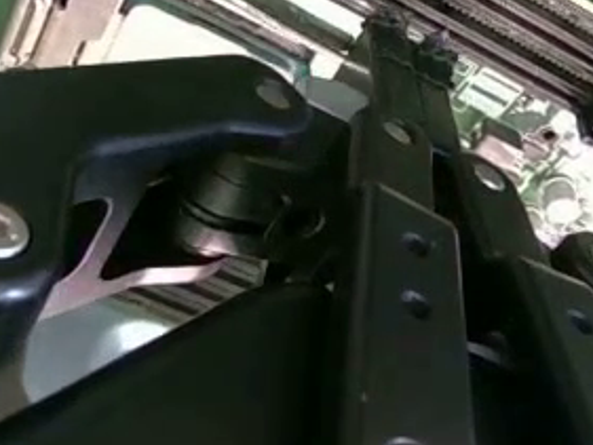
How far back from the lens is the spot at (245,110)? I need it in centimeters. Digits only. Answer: 10.7
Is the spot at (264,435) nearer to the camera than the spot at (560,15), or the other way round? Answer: spot at (264,435)
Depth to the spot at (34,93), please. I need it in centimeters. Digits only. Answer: 9.1
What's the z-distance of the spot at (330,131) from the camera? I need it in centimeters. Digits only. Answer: 11.9
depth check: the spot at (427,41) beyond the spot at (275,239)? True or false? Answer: true
